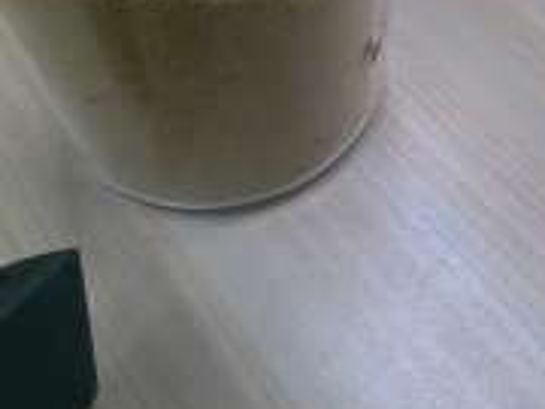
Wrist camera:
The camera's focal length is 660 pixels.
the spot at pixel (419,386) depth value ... 0.117 meters
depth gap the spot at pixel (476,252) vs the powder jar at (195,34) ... 0.030 meters
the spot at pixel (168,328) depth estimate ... 0.126 meters
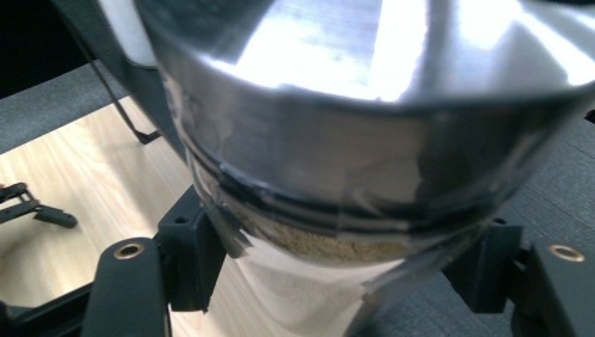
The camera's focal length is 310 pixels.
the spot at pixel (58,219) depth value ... 0.342 meters
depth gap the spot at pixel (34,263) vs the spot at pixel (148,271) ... 0.280 meters
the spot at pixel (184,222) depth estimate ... 0.076 meters
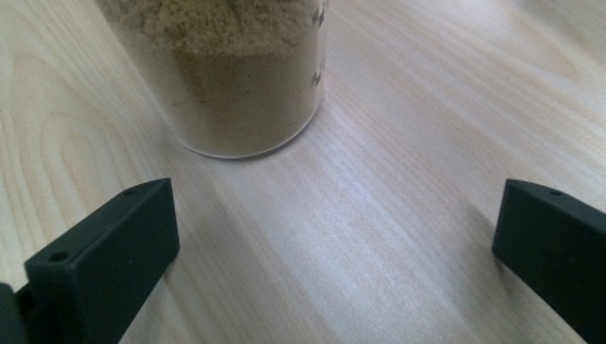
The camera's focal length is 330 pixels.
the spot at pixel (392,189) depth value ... 0.131 meters
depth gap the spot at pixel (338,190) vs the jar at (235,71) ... 0.034 meters
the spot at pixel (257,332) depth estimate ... 0.106 meters
